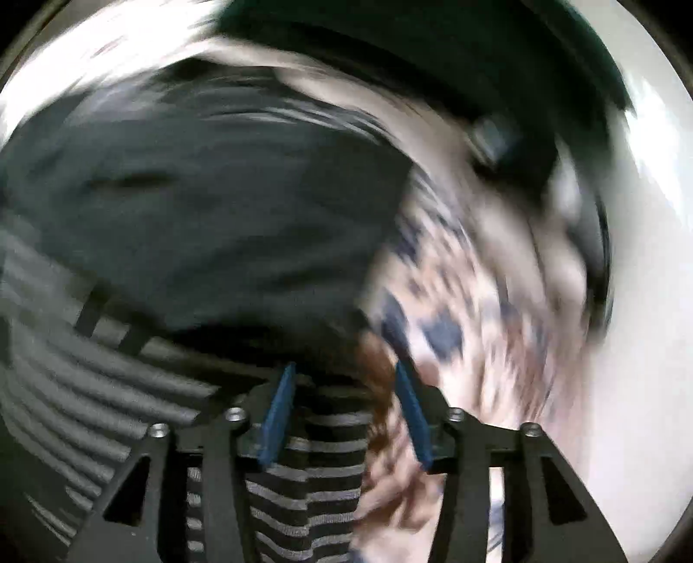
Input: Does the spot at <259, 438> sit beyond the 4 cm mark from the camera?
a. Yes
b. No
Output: a
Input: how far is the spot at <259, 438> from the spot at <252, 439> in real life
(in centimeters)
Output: 0.2 cm.
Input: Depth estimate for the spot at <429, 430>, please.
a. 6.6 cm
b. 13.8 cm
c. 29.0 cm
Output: a
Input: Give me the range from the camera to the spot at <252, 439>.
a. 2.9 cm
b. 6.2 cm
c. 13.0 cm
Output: b
